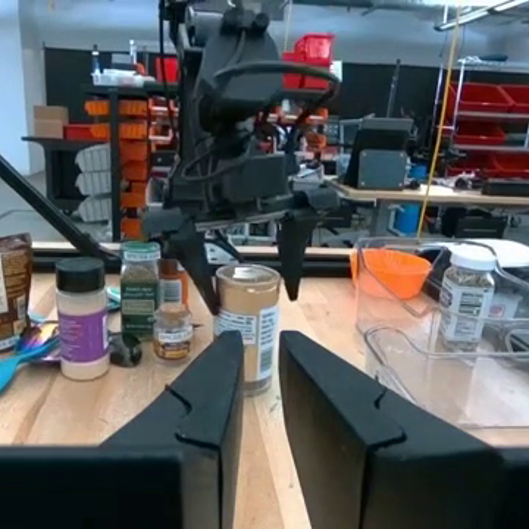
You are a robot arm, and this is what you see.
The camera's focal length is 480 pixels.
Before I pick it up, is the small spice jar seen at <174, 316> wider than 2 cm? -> Yes.
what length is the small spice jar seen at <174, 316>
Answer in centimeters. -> 5.6 cm.
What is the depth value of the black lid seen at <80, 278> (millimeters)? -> 420 mm.
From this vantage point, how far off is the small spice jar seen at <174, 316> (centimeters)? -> 47.3 cm.
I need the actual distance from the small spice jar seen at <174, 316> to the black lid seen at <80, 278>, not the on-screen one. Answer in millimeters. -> 102 mm.
